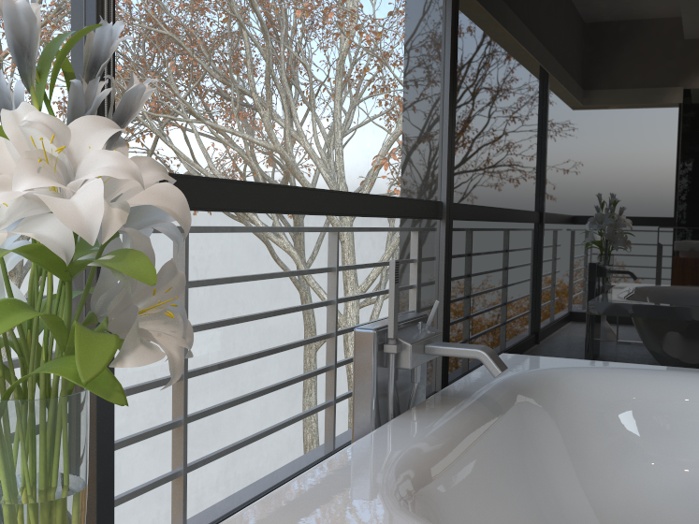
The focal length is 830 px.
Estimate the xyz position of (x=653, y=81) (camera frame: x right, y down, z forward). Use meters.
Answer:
(1.43, -0.85, 3.85)

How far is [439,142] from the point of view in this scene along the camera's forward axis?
755 cm

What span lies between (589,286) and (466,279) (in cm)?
62

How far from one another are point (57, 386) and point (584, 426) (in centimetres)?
189

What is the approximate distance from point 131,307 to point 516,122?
11.0 ft

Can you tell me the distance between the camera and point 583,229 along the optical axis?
401 centimetres

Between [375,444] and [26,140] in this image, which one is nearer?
[26,140]

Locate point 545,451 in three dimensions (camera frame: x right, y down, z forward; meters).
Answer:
(0.58, 0.56, 2.44)

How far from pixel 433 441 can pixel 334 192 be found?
141 centimetres

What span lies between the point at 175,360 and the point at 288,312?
402 centimetres

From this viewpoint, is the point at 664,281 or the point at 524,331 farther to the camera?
the point at 524,331

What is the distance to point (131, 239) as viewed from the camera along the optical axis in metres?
1.08

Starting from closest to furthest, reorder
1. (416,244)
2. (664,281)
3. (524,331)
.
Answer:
(664,281) < (524,331) < (416,244)

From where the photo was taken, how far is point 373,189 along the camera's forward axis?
15.4 ft

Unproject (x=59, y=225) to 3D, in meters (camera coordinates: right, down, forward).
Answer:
(-0.34, -0.04, 0.98)

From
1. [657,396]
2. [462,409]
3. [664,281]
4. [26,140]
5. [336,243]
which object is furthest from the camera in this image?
[336,243]

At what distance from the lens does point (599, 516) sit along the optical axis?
243 cm

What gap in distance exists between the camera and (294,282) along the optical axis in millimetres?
17441

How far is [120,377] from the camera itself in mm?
2884

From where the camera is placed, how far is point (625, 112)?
12.8ft

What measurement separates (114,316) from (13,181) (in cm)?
21

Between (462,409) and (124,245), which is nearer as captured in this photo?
(124,245)

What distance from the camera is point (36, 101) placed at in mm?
1030
